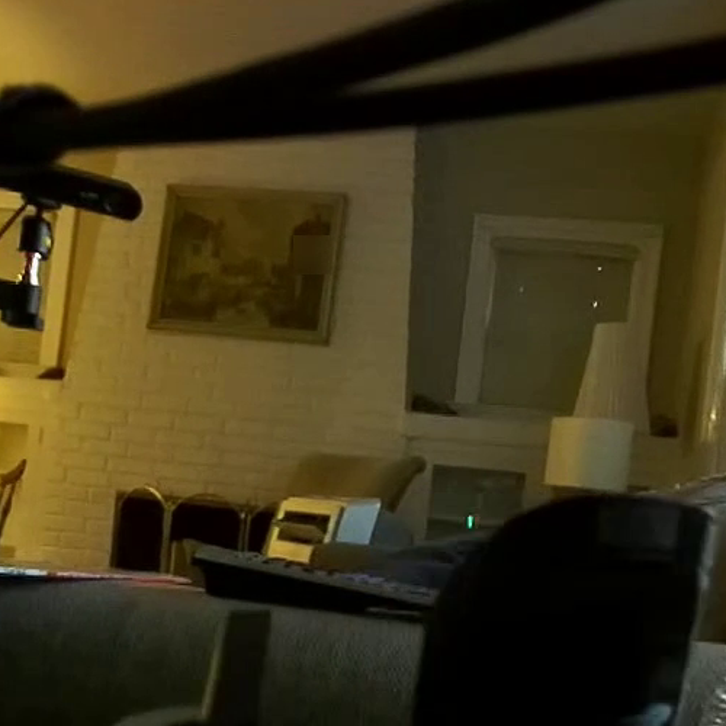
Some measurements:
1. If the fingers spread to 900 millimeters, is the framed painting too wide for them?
no
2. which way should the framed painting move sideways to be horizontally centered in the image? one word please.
right
